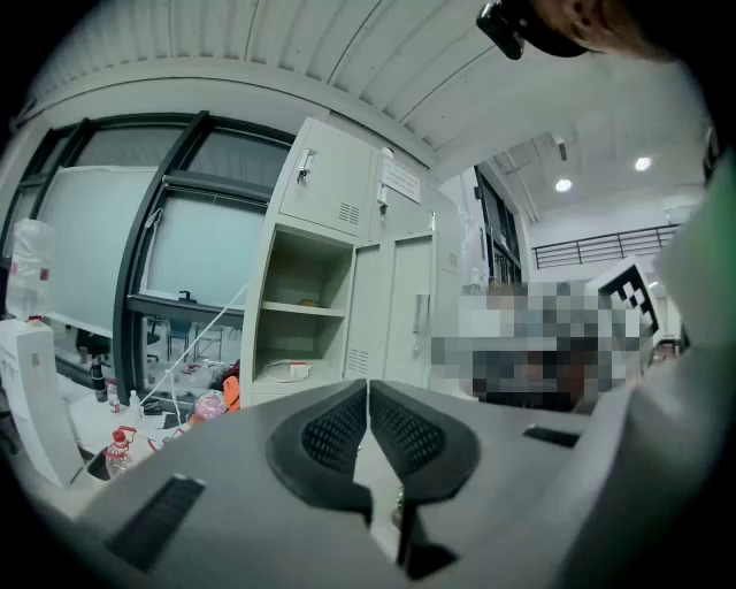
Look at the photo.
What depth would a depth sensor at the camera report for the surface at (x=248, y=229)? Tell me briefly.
Close to 1003 mm.
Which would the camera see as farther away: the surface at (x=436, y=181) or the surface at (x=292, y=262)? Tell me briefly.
The surface at (x=436, y=181), I'd say.
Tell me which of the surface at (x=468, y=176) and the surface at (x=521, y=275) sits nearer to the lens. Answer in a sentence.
The surface at (x=468, y=176) is the nearer one.
